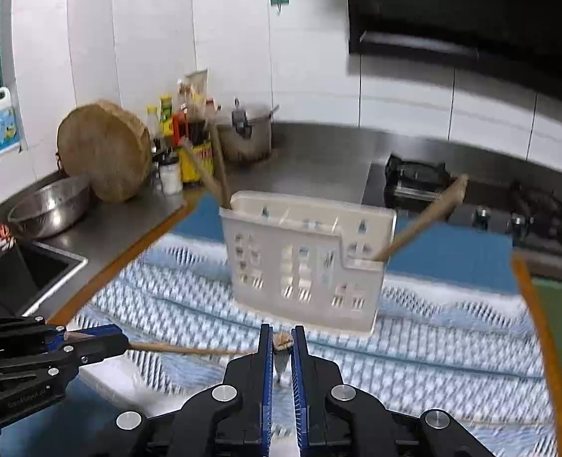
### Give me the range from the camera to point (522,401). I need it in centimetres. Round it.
23 centimetres

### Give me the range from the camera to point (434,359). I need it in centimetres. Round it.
31 centimetres

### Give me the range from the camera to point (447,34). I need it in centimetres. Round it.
73 centimetres

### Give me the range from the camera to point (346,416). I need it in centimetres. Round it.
7 centimetres

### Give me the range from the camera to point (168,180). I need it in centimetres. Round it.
83 centimetres

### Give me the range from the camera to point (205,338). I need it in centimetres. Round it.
36 centimetres

